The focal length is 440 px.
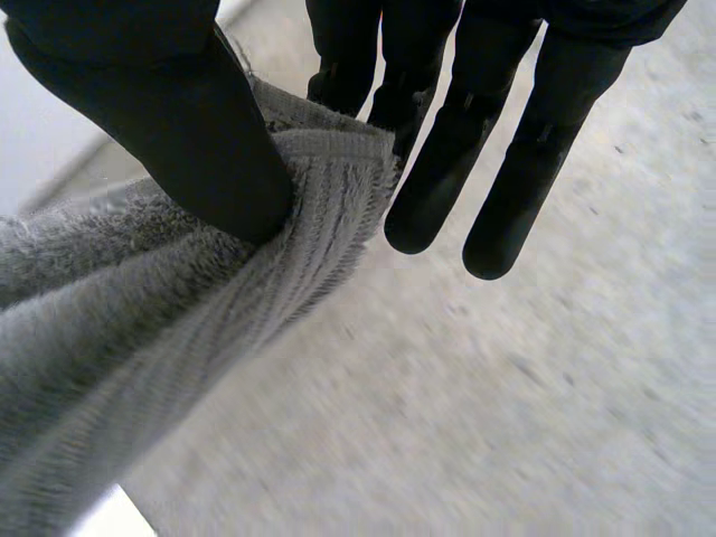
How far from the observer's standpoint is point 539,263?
0.70 meters

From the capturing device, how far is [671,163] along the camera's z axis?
0.71 metres

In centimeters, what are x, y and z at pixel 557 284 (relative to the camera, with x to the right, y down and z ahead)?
(31.8, 3.1, 68.6)

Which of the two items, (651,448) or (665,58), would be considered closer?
(651,448)

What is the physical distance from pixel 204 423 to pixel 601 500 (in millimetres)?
596

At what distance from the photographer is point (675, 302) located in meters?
0.65

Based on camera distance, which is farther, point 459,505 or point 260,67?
point 260,67

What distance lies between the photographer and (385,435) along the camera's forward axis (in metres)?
0.66

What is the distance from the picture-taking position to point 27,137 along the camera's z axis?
79.5cm

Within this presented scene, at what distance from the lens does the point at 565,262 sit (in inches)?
27.32

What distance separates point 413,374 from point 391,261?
18.6cm

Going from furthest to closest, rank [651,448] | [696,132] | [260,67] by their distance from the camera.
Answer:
[260,67], [696,132], [651,448]

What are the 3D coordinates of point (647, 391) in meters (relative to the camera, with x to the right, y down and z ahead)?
(0.421, 0.181, 0.627)

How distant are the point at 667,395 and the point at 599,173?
1.163ft

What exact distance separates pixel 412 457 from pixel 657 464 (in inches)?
13.19

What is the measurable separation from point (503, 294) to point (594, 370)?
16.8 centimetres

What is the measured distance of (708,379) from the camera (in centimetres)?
61.9

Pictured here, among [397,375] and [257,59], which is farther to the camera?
[257,59]

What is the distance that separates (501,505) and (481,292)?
30.7cm

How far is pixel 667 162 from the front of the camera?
71.3cm

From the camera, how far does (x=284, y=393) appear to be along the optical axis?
0.70 m

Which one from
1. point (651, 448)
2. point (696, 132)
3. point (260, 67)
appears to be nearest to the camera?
point (651, 448)

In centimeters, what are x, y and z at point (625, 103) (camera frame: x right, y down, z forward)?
(46.7, -27.8, 75.1)
